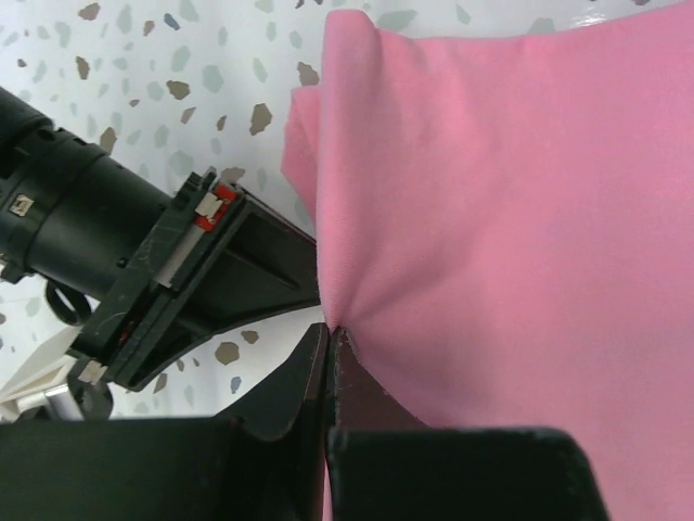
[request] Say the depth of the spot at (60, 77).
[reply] about 31.7 cm
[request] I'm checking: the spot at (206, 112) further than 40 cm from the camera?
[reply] no
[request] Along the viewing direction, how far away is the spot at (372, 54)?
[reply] about 19.0 cm
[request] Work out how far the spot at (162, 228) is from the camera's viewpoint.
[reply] about 16.1 cm
